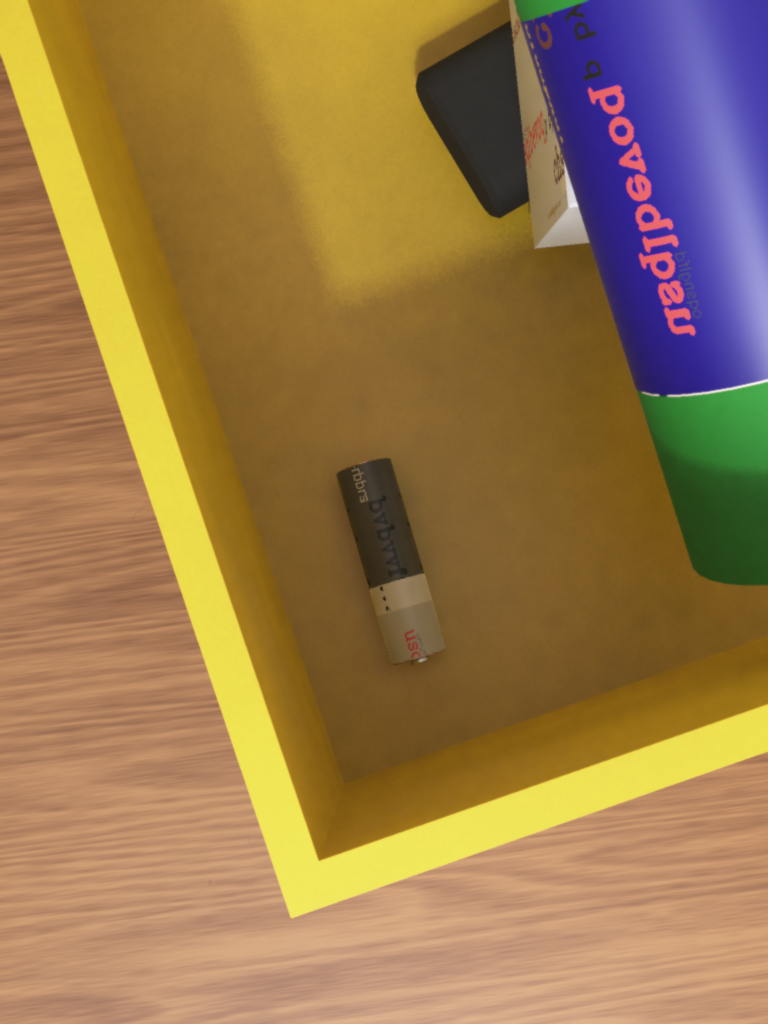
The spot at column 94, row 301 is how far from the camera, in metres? 0.281 m
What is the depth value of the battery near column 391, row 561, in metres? 0.430 m
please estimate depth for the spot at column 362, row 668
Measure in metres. 0.442 m
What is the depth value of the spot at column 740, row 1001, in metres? 0.438 m
